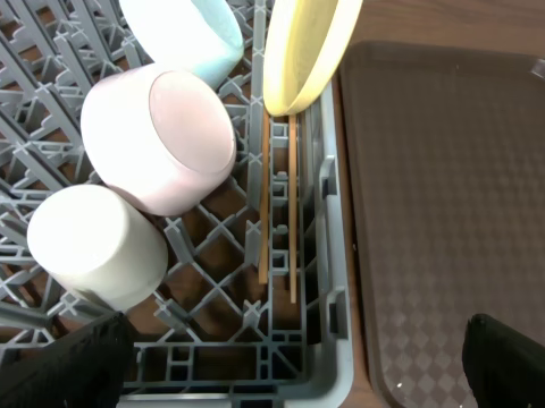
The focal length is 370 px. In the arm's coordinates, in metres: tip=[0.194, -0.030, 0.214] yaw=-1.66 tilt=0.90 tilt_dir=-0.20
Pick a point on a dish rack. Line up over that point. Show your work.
Dish rack: pixel (239, 349)
Where the gripper would land: (254, 363)
Offset right in the image ~ -0.013 m
Offset up in the image ~ 0.010 m
Image right, in the arm's axes = (cos(yaw), sin(yaw)) = (cos(-1.66), sin(-1.66)) = (-0.089, -0.996)
Image up, in the arm's axes = (-sin(yaw), cos(yaw)) = (0.996, -0.089)
Move = offset right * image right + offset up * image up = -0.013 * (-0.089, -0.996) + 0.010 * (0.996, -0.089) = (0.011, 0.012) m
Target = tip + move = (0.194, -0.030) + (0.011, 0.012) = (0.205, -0.018) m
Length of the move = sqrt(0.011**2 + 0.012**2) = 0.016 m
Lined up before moving (within 0.02 m)? 0.016 < 0.02, so yes
